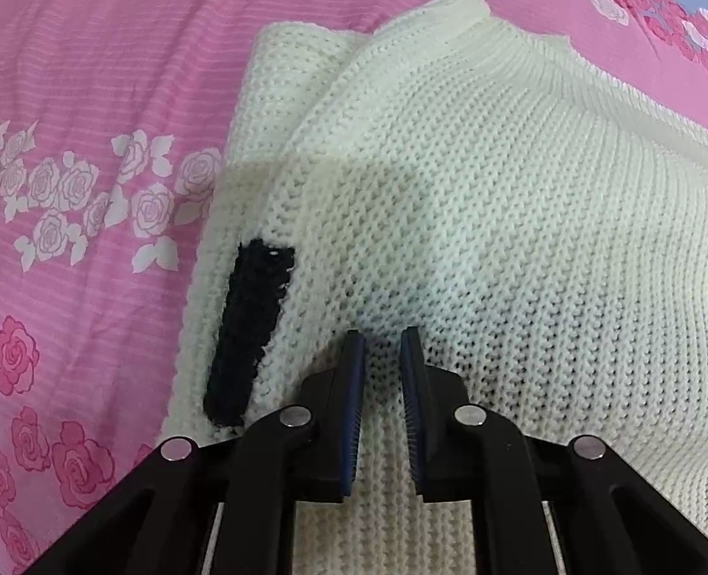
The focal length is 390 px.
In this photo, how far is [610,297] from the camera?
0.379ft

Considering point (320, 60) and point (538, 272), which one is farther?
point (320, 60)

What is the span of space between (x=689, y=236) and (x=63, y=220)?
0.280m

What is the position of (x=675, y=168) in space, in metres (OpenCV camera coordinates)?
(0.152, -0.051, 0.131)

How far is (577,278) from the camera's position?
116mm

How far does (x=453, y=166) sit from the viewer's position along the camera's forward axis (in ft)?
0.396

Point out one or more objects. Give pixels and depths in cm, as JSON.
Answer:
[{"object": "pink rose-print sheet", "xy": [63, 82], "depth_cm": 15.3}, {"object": "small cream knitted sweater", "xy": [509, 209], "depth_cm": 11.9}]

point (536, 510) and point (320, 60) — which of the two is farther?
point (320, 60)

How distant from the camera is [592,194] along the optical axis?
0.400 ft

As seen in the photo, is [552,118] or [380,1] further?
[380,1]

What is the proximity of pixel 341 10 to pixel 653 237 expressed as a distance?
0.608 ft

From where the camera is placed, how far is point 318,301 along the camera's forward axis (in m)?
0.116

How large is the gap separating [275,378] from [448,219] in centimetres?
7.1

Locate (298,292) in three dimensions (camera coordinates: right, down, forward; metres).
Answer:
(-0.017, 0.002, 0.115)

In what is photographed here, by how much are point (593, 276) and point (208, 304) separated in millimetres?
129

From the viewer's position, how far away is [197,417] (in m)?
0.114

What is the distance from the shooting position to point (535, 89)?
139 millimetres

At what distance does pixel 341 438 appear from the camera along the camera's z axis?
7.7 centimetres
